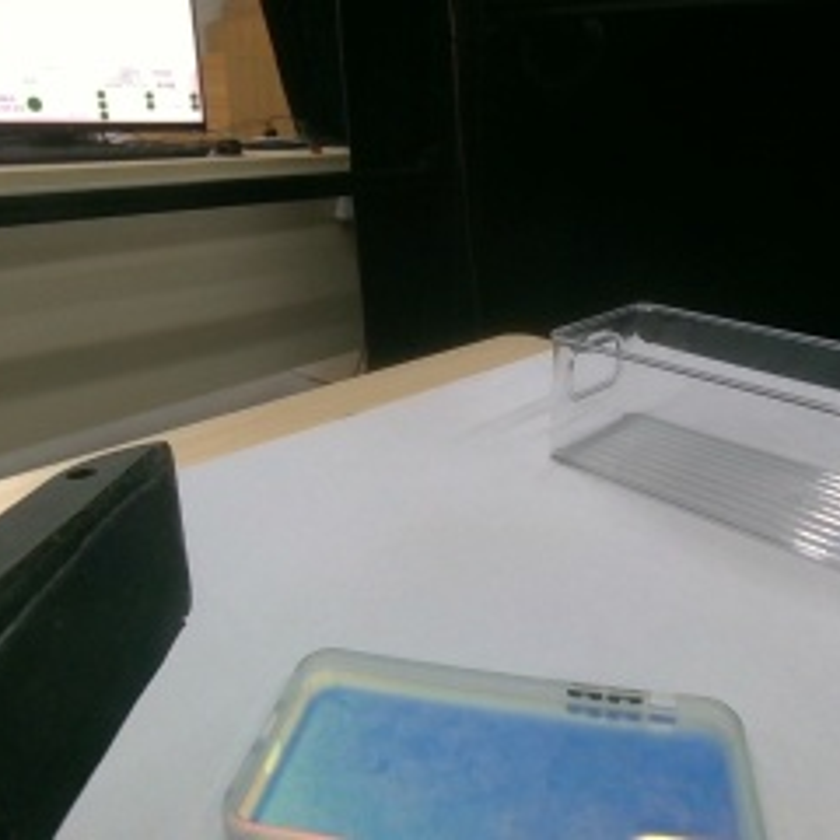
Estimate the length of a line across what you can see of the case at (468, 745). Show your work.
Physical size ≈ 15.1 cm
Edges: (257, 745), (743, 745)
Apparent size = 743 - 257 = 486 px
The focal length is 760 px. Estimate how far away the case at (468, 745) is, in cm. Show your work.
Distance from the camera = focal length · physical size / apparent size = 760 · 15.1 / 486 = 23.6 cm
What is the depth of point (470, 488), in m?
0.394
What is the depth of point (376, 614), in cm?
29.5
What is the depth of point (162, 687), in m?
0.255
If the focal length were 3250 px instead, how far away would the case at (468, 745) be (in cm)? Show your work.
Distance from the camera = focal length · physical size / apparent size = 3250 · 15.1 / 486 = 101.0 cm
